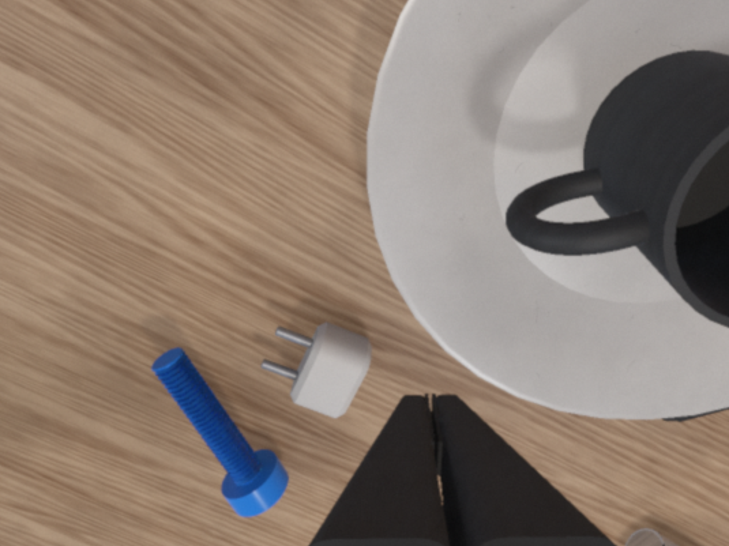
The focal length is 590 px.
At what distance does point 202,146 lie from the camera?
236mm

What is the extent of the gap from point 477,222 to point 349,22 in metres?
0.090

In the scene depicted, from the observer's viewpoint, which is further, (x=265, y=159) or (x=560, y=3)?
(x=265, y=159)

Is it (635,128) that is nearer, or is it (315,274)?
(635,128)

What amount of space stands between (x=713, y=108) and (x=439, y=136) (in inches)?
3.56

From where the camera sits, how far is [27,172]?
0.244 meters

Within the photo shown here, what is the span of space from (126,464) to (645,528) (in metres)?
0.277

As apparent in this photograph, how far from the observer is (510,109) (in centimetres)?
21.9

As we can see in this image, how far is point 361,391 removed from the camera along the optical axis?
286 millimetres

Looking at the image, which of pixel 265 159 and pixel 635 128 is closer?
pixel 635 128

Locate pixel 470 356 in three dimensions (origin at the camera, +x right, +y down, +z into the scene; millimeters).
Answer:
(45, 35, 249)

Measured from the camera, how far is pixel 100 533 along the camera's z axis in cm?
33.9

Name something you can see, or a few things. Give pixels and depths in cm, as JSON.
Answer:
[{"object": "plug", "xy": [326, 368], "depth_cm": 25.1}, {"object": "bolt", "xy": [244, 467], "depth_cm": 28.4}, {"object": "plate", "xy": [522, 117], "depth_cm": 22.0}, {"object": "mug", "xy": [726, 204], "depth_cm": 22.6}]

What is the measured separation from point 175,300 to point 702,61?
0.225 meters

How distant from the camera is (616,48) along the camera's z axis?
208 mm

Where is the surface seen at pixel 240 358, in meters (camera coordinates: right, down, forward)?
(-0.058, 0.040, 0.281)

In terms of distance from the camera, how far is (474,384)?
11.06 inches

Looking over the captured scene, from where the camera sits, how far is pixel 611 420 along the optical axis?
0.939 ft
